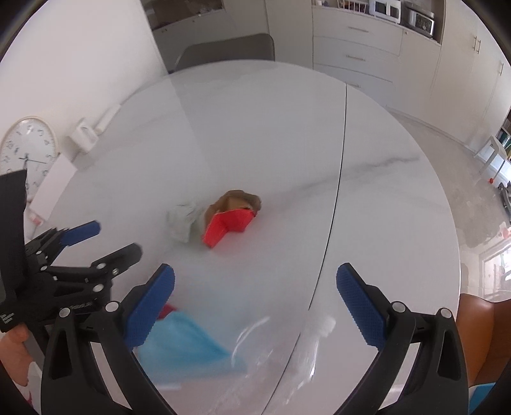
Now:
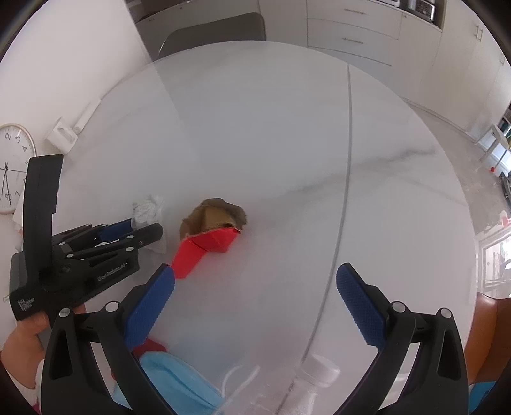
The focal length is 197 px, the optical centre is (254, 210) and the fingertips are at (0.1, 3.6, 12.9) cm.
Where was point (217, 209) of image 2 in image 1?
[238, 198]
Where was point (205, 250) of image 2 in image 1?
[227, 229]
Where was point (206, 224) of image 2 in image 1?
[229, 207]
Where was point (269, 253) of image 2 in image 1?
[277, 234]
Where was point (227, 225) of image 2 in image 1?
[246, 208]
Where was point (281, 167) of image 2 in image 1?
[287, 169]
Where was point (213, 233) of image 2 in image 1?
[236, 212]
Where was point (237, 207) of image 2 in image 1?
[254, 196]
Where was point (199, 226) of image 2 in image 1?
[223, 209]
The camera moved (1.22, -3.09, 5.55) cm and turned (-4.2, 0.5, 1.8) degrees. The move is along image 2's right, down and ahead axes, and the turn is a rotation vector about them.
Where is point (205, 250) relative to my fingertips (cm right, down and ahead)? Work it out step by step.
In image 1: (227, 229)
Lens distortion: small
With the camera's turn undone = (227, 229) rotated by (4.2, -0.5, -1.8) degrees = (226, 215)
Shift in y = 215 - 250 = -35 px
Pixels from centre = 215 - 210 = 5 px
Depth = (focal length * move down - pixels from centre * move ahead) / shift = (197 * (-3.09) - 5 * 5.55) / (-35) = (-608.73 - 27.75) / (-35) = -636.48 / (-35) = 18.2 cm
Right of the camera ≈ -4.8 cm
Down from the camera ≈ 3.9 cm
From the fingertips = (right, down, depth) - fingertips = (-4.8, 3.9, 18.2) - (0.1, 3.6, 12.9) = (-4.9, 0.3, 5.3) cm
Would closing now pinch that exact spot? no
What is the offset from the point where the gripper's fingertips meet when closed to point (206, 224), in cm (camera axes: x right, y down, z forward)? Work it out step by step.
In image 1: (229, 207)
Lens distortion: small
With the camera's turn undone = (229, 207) rotated by (4.2, -0.5, -1.8) degrees = (227, 193)
Shift in y = 193 - 224 = -31 px
Pixels from centre = 193 - 210 = -17 px
Depth = (focal length * move down - pixels from centre * move ahead) / shift = (197 * (-3.09) - (-17) * 5.55) / (-31) = (-608.73 - (-94.35)) / (-31) = -514.38 / (-31) = 16.6 cm
Right of the camera ≈ -4.2 cm
Down from the camera ≈ 1.2 cm
From the fingertips = (right, down, depth) - fingertips = (-4.2, 1.2, 16.6) - (0.1, 3.6, 12.9) = (-4.3, -2.4, 3.7) cm
Would closing now pinch that exact spot? no
